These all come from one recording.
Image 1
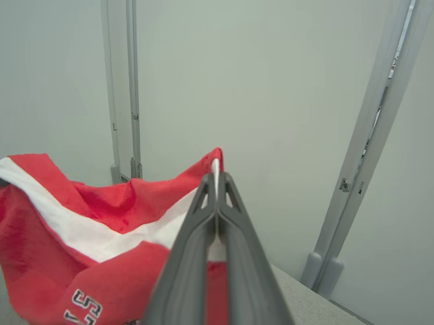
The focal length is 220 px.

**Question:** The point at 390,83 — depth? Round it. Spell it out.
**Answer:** Nineteen inches.

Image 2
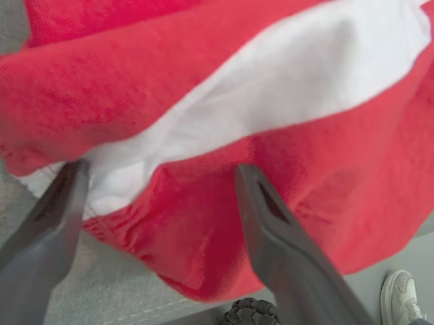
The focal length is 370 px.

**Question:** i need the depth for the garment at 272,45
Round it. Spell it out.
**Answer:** Three inches.

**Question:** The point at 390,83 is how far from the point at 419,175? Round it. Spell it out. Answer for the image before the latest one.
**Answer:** Eight inches.

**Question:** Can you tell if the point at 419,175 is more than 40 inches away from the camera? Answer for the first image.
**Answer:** No.

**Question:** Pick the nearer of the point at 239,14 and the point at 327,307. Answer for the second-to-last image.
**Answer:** The point at 327,307.

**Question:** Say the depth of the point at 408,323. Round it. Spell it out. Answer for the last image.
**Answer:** Thirty-seven inches.

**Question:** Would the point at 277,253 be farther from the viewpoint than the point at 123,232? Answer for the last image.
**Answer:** No.

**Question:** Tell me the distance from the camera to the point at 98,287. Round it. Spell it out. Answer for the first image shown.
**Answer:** Five inches.

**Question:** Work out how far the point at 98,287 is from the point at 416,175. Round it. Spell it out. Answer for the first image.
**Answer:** Twenty-five inches.

